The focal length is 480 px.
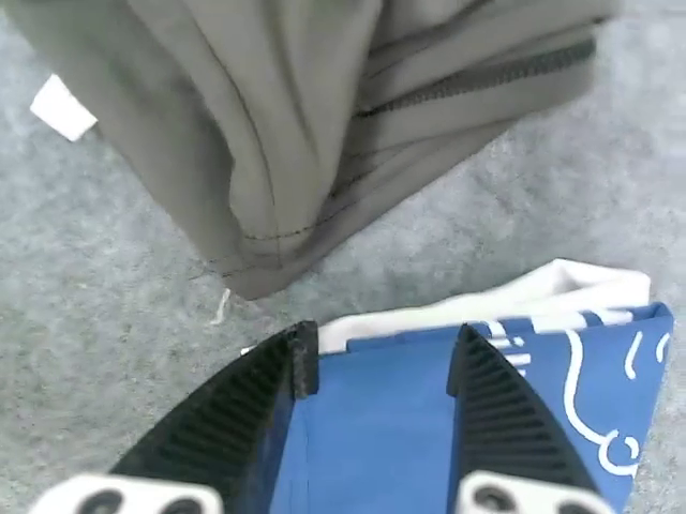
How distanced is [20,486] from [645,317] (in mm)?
254

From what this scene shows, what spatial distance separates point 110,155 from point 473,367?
0.127 metres

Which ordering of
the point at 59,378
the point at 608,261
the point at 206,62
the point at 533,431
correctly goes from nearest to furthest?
1. the point at 533,431
2. the point at 206,62
3. the point at 59,378
4. the point at 608,261

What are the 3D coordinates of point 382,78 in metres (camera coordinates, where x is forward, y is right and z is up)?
(0.163, 0.010, 0.060)

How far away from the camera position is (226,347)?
0.191 meters

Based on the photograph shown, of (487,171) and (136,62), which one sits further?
(487,171)

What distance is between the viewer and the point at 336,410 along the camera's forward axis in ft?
0.514

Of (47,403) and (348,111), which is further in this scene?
(47,403)

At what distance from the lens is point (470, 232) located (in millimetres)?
193

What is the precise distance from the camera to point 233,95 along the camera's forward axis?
0.141 metres

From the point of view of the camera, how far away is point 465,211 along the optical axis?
18.9 centimetres

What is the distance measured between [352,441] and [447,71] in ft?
0.429

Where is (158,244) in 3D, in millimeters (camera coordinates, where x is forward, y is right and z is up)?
(169, -68, 4)

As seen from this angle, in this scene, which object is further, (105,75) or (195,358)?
(195,358)

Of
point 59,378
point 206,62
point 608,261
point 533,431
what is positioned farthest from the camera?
point 608,261

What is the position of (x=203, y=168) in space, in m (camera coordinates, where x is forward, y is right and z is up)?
(0.162, -0.050, 0.030)

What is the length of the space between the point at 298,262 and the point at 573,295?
11.1 centimetres

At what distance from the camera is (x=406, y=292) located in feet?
0.651

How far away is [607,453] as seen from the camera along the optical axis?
0.629 ft

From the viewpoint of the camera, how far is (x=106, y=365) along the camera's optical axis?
18.3cm

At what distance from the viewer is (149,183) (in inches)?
6.31

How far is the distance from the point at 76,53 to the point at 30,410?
0.132m

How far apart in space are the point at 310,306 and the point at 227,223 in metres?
0.047
